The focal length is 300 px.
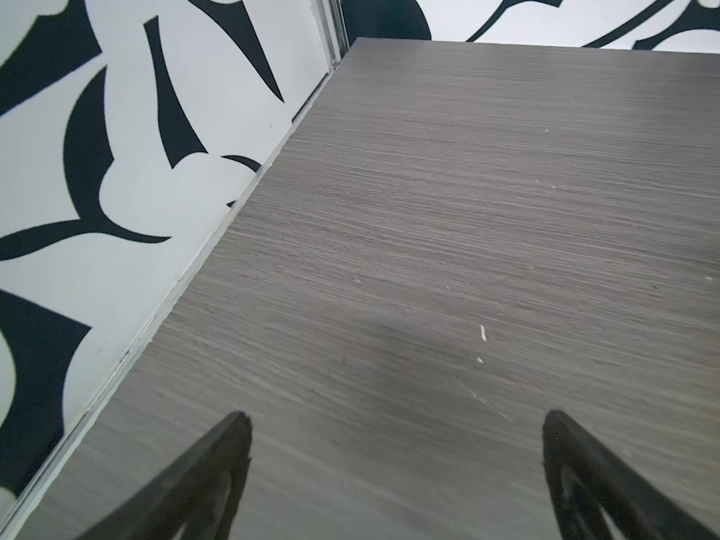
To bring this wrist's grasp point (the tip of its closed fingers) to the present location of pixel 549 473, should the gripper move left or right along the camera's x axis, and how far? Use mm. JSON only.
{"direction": "right", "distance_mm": 51}

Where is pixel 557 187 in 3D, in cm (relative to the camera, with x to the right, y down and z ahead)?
(17.7, -6.9, 25.4)

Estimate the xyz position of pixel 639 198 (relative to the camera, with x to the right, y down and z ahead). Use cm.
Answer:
(23.4, -5.6, 23.2)

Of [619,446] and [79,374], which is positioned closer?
[619,446]

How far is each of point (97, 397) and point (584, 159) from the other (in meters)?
0.478

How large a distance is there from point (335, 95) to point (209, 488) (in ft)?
1.396

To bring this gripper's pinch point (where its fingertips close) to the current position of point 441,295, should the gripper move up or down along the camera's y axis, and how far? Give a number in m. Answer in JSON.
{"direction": "up", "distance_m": 0.031}

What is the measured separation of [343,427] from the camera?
0.189m

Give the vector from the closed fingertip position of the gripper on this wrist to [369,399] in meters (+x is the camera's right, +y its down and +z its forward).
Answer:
(-0.001, 0.028, 0.098)

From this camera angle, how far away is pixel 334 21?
47.2cm

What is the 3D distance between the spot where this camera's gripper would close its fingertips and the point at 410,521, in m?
0.100

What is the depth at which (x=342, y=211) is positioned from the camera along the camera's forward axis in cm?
28.8

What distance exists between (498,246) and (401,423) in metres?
0.144

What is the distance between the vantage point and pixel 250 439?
0.103 meters

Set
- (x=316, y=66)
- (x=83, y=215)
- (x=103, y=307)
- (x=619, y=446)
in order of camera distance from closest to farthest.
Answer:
(x=619, y=446) < (x=83, y=215) < (x=103, y=307) < (x=316, y=66)

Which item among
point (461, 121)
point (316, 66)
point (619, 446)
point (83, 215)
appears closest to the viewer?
point (619, 446)

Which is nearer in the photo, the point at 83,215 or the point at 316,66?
the point at 83,215

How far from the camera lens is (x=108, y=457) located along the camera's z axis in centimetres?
21.0

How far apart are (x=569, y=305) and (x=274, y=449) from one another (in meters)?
0.213

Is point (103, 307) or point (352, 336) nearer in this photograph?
point (352, 336)

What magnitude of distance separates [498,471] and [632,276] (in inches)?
6.29

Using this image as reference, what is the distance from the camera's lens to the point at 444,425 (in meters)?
0.178

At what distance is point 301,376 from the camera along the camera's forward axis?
0.212 meters

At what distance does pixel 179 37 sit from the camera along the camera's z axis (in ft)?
0.955

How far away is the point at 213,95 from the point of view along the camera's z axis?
1.090 ft

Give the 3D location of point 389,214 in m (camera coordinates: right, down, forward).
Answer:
(0.028, -0.047, 0.274)
